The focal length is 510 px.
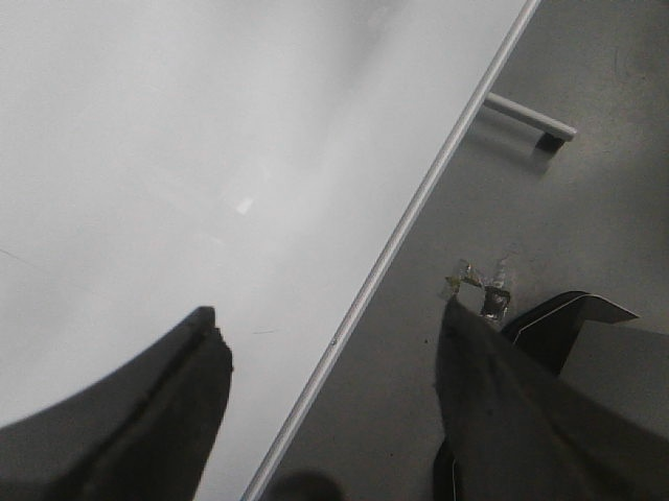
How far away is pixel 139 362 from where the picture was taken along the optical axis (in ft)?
0.291

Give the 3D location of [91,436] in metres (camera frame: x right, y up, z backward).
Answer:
(-0.032, -0.027, -0.067)

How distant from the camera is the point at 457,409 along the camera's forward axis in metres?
0.108

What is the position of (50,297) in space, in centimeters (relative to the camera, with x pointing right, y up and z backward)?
(-14.5, -3.6, -26.3)

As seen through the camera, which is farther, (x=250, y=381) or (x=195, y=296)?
(x=250, y=381)

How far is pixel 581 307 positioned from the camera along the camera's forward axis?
3.139 feet

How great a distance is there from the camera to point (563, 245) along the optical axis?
115.0 centimetres

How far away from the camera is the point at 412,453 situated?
41.42 inches

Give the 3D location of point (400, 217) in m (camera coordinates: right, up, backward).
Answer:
(0.058, 0.009, -0.451)

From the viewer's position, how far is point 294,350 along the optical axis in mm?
398

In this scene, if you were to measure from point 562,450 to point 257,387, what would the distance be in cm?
33.6

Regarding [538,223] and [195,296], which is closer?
[195,296]

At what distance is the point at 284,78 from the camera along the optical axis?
332 millimetres

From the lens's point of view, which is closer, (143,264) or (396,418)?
(143,264)

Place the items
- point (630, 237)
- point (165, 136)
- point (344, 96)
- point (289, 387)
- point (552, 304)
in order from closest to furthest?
point (165, 136) → point (344, 96) → point (289, 387) → point (552, 304) → point (630, 237)

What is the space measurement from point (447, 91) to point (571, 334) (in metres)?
0.664

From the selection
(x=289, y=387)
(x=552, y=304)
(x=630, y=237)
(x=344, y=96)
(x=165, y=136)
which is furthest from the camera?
(x=630, y=237)

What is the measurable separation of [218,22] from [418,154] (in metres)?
0.213

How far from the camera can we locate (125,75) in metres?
0.264

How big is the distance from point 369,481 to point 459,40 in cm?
90.6

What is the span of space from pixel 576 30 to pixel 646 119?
28.4cm

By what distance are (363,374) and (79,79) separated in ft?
3.148

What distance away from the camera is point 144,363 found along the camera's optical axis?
0.289 ft
